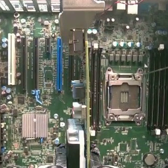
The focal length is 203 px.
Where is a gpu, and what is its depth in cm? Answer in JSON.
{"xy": [76, 154], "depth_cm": 12.1}
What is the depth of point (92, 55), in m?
0.351
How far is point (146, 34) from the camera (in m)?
0.357
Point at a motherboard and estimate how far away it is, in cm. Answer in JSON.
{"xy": [129, 151], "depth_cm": 36.8}
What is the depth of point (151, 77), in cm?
35.9
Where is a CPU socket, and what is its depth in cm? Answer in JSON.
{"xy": [125, 95], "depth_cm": 36.0}
